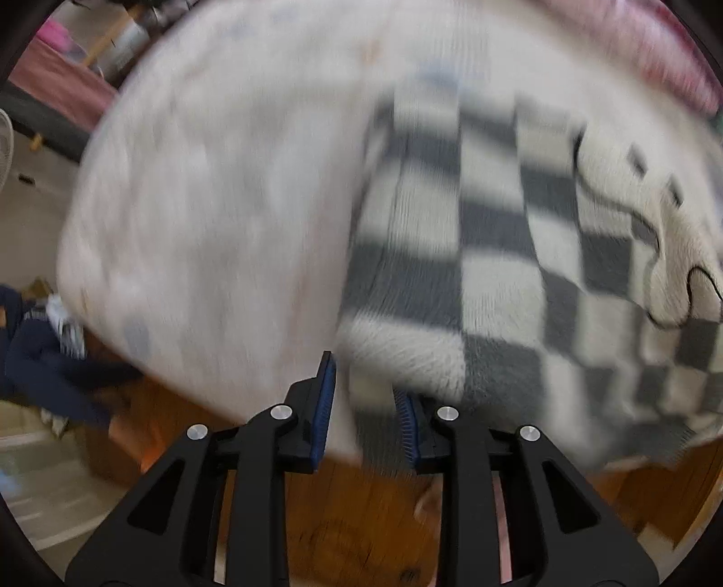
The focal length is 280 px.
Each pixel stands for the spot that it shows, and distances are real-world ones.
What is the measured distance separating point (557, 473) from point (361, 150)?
0.272 meters

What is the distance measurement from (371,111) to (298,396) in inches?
11.00

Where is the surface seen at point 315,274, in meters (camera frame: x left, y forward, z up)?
(0.040, 0.232, 0.017)

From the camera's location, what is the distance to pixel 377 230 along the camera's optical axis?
12.2cm

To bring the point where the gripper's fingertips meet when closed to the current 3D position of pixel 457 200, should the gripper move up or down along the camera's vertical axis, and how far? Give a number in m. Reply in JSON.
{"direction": "up", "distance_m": 0.082}

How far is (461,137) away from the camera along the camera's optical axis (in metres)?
0.129

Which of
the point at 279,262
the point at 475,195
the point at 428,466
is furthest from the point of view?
the point at 279,262

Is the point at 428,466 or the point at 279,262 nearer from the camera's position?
the point at 428,466

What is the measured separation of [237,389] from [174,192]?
250 mm

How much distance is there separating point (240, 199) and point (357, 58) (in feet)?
0.782

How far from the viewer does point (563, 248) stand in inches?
5.11

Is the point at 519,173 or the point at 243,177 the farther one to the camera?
the point at 243,177

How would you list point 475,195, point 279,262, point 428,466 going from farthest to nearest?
point 279,262, point 475,195, point 428,466

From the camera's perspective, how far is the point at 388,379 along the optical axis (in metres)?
0.097

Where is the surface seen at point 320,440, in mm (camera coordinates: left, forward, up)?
(12, 71, -41)

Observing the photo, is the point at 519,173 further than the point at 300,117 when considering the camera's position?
No

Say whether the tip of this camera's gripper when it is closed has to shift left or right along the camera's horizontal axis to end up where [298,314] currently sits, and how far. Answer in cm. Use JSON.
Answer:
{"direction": "left", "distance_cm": 5.3}

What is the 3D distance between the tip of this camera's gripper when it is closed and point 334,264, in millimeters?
119

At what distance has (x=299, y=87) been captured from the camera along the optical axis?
268mm

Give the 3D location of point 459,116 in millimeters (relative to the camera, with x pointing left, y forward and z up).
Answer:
(-57, 131, 104)

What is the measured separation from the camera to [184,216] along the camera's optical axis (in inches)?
10.35

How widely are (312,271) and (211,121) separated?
272 mm

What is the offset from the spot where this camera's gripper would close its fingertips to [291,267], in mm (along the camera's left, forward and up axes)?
(61, 105, 58)

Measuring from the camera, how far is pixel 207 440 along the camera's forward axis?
2.35 inches

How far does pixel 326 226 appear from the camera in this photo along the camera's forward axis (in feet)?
0.774

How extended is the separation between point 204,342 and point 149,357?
0.317 feet

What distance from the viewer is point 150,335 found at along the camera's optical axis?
0.250 m
